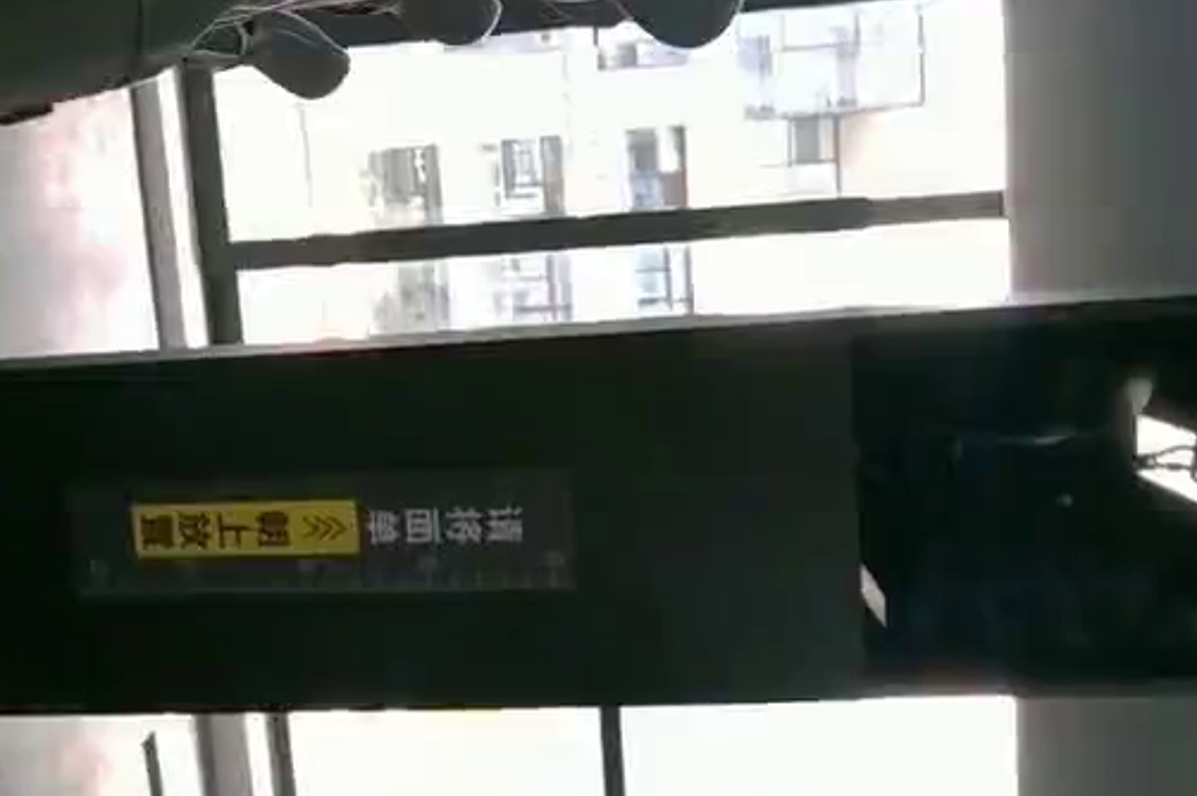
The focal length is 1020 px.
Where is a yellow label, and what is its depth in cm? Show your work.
Location: (180, 527)
Edges: (132, 531), (358, 527)
Apparent size = sqrt((358 - 132)**2 + (531 - 527)**2) = 226 px
Physical size ~ 9.1 cm
Depth = focal length * physical size / apparent size = 1020 * 9.1 / 226 = 41.1 cm
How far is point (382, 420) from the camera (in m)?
0.386
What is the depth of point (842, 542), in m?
0.367
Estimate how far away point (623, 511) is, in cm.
37.7
